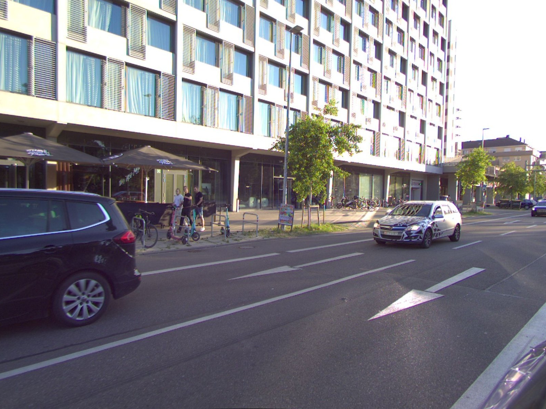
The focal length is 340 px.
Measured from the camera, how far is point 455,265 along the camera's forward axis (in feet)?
26.1

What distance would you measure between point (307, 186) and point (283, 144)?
10.2 feet

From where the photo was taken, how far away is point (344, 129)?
1587cm

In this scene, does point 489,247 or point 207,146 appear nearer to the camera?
point 489,247

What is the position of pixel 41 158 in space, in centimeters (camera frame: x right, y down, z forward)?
(-930, -176, 1298)

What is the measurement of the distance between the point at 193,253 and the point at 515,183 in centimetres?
5412

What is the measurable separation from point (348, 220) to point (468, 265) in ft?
41.0

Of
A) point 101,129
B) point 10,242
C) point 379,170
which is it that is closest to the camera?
point 10,242

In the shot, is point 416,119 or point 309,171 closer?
point 309,171

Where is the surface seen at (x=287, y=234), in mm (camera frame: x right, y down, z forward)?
(590, 1184, 13934)

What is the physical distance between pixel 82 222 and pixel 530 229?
19.8 metres

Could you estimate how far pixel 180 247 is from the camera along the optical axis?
10.4 m

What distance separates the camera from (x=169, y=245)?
10.4 metres

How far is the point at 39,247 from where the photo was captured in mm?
3614

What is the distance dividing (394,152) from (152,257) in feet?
108

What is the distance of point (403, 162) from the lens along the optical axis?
38.1m

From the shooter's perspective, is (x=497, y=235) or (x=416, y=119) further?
(x=416, y=119)

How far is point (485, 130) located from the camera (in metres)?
36.8

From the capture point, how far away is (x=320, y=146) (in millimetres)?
14494

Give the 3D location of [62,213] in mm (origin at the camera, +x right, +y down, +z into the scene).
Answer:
(-2432, 102, 3757)

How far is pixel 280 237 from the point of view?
1336 centimetres

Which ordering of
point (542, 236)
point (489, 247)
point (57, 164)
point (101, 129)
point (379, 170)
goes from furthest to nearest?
1. point (379, 170)
2. point (57, 164)
3. point (101, 129)
4. point (542, 236)
5. point (489, 247)

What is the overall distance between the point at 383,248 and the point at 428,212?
2.58 m
